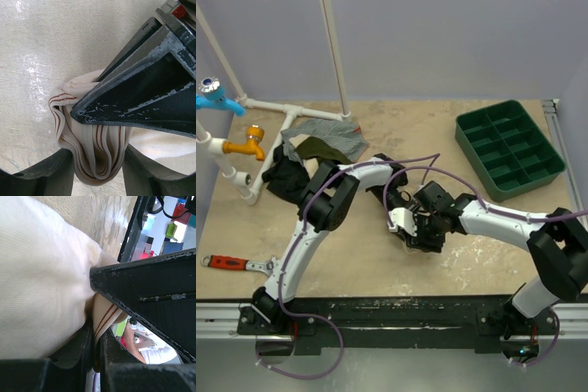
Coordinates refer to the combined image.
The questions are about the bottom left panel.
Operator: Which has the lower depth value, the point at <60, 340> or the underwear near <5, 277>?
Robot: The underwear near <5, 277> is closer to the camera.
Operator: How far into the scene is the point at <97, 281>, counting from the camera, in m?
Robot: Maybe 0.112 m.
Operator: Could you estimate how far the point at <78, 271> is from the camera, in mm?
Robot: The camera is 98 mm from the point at <78, 271>.
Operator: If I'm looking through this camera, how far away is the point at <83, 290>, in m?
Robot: 0.110 m, roughly.
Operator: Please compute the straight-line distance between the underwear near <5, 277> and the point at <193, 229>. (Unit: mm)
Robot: Best guess: 2884 mm.
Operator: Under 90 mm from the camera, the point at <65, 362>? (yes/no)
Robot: yes
